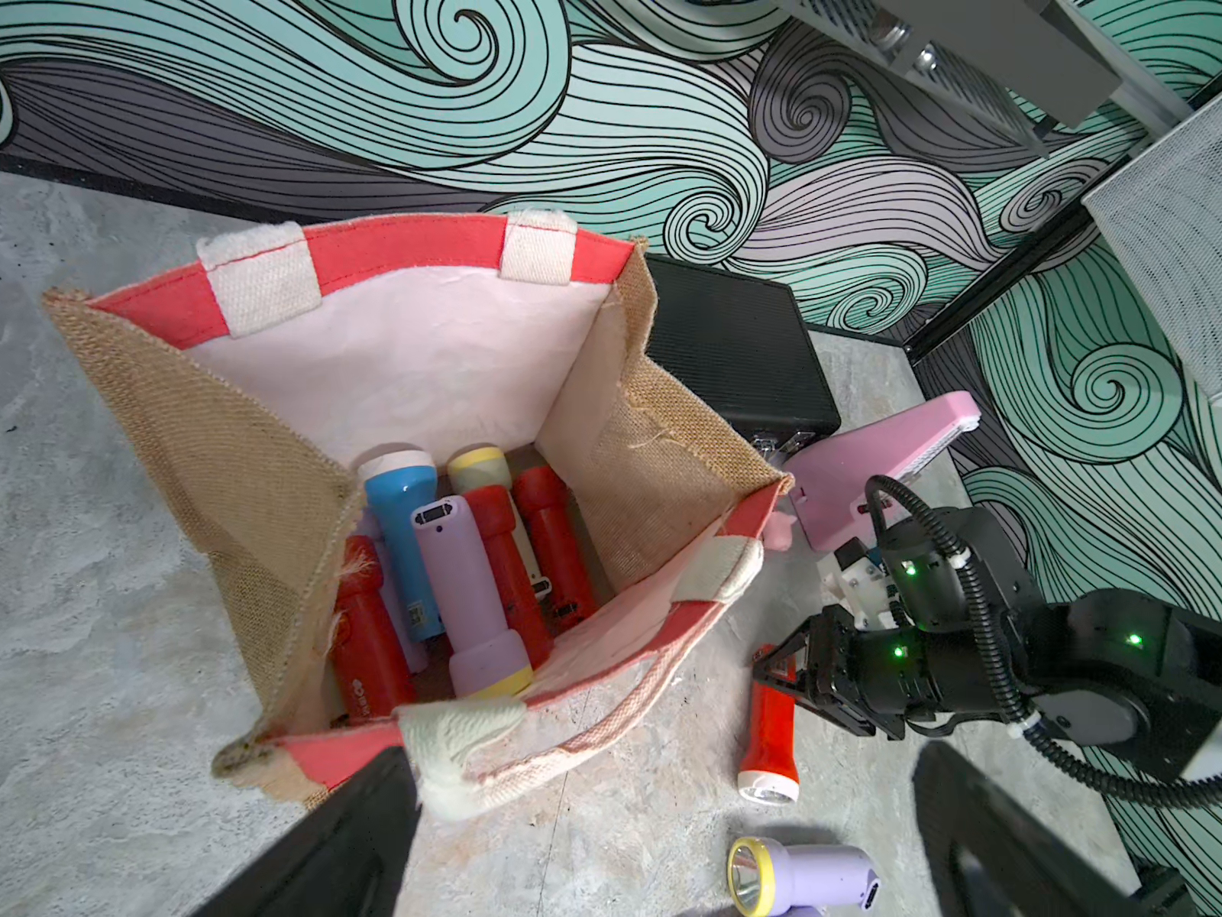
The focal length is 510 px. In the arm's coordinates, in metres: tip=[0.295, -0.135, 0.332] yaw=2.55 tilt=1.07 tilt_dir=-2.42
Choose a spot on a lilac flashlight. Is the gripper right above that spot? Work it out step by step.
Lilac flashlight: pixel (782, 876)
Where the gripper would land: (465, 791)
Offset right in the picture ≈ 0.228 m
Offset up in the picture ≈ -0.051 m
Picture right, in the arm's axes = (cos(yaw), sin(yaw)) = (cos(2.55), sin(2.55)) = (-0.830, 0.558)
Picture up, in the arm's axes = (-sin(yaw), cos(yaw)) = (-0.558, -0.830)
Move = offset right × picture right + offset up × picture up = 0.228 × (-0.830, 0.558) + (-0.051) × (-0.558, -0.830) = (-0.161, 0.170) m
New position = tip + move = (0.295, -0.135) + (-0.161, 0.170) = (0.134, 0.035) m
Length of the move = √((-0.161)² + 0.170²) = 0.234 m
Lined up (within 0.02 m)? 0.234 ≥ 0.02, so no
